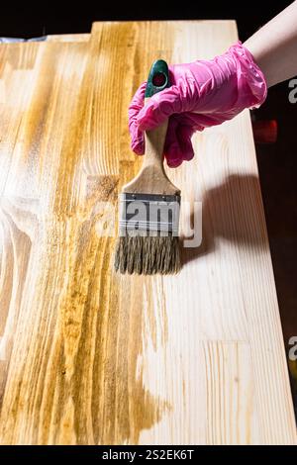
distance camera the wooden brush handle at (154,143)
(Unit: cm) about 84.1 centimeters
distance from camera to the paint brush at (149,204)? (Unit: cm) about 84.6 centimeters
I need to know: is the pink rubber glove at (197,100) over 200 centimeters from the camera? no
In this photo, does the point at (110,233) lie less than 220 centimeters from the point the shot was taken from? yes
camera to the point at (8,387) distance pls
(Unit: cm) about 77.9 centimeters
